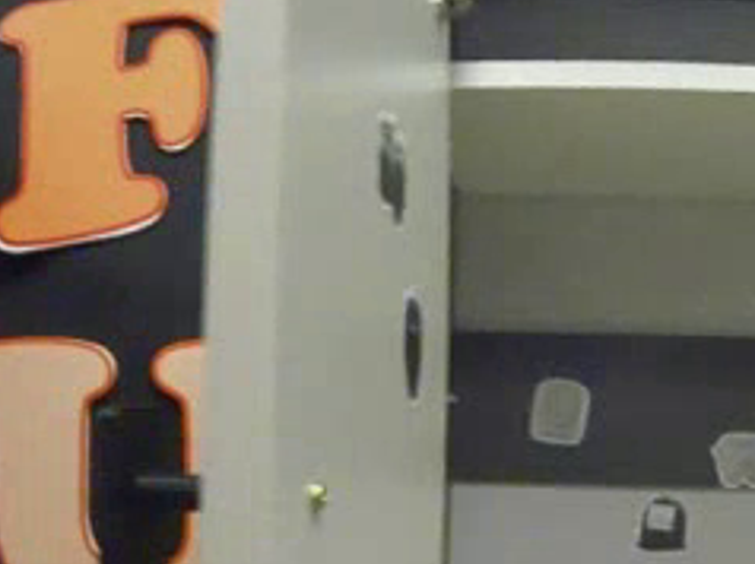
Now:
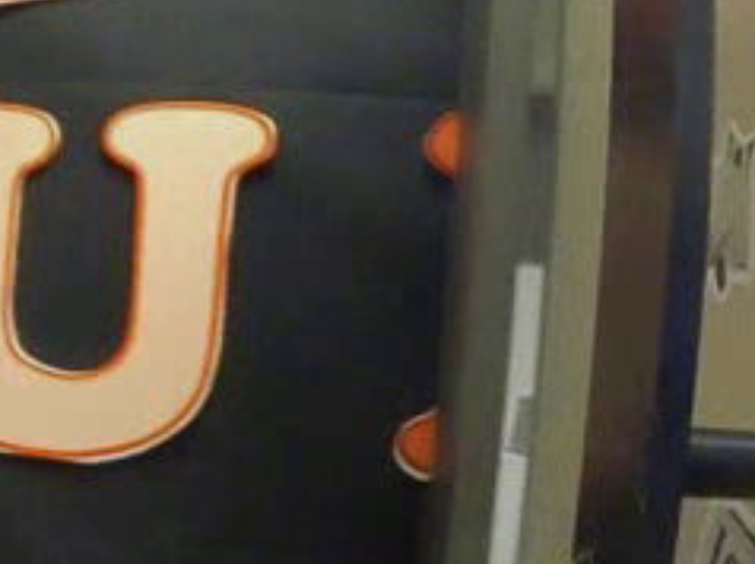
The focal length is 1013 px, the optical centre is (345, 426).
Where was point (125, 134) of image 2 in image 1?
[169, 366]
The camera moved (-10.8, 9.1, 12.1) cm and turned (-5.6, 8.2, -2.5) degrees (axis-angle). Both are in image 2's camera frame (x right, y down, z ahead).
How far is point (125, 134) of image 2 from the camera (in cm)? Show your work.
In image 1: (169, 366)
Lens distortion: too large to triangulate
Depth by eye ≈ 74.5 cm
